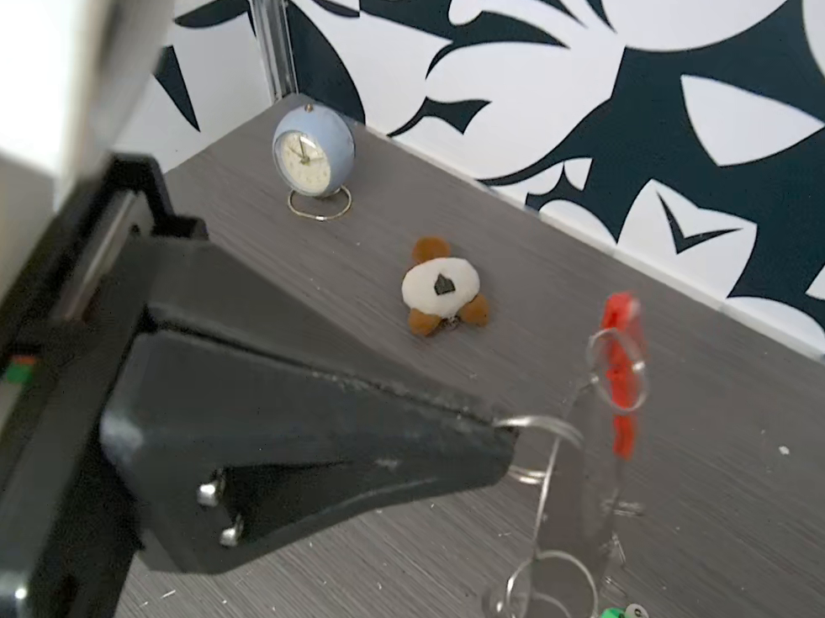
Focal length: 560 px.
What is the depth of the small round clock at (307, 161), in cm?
63.1
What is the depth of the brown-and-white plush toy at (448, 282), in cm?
54.6
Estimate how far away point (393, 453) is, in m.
0.122
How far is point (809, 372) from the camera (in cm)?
51.4
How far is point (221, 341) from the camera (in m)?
0.114
